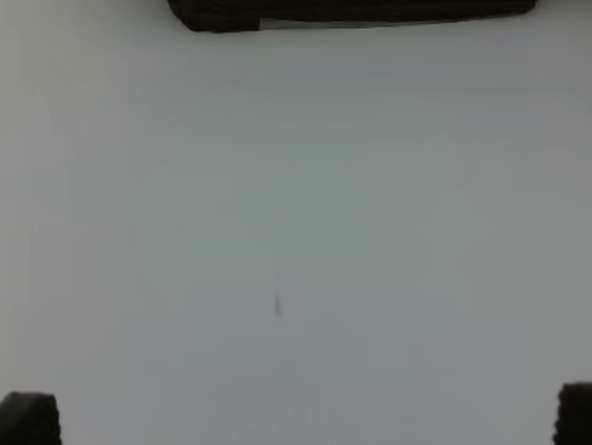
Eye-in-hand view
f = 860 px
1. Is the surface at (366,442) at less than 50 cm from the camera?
yep
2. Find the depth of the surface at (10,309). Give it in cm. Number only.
42.9
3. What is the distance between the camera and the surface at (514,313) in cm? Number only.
45.2
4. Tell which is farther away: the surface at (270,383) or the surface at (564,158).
surface at (564,158)
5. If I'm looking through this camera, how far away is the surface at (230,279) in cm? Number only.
45.0
